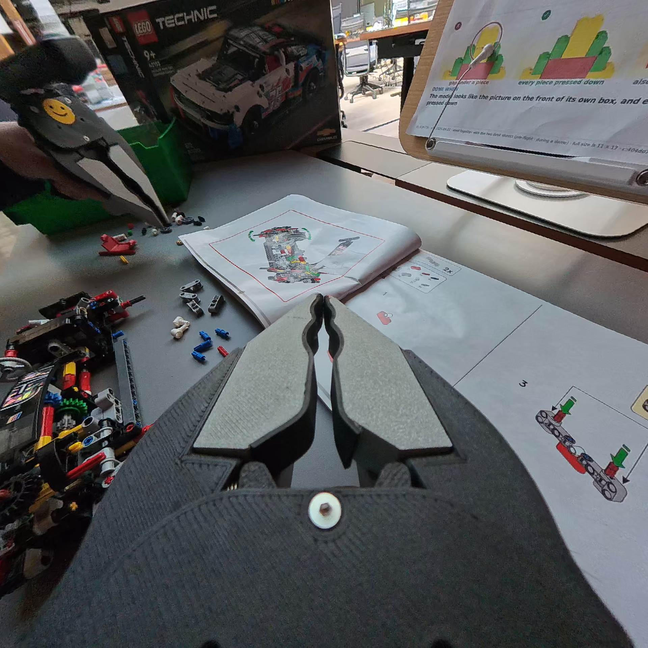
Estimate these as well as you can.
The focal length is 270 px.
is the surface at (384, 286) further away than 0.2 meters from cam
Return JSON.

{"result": true}

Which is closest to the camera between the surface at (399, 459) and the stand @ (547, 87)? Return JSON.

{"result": "surface at (399, 459)"}

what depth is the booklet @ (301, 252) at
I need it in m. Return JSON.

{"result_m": 0.314}

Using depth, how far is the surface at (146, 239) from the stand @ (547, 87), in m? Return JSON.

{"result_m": 0.518}

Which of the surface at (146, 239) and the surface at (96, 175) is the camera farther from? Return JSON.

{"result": "surface at (146, 239)"}

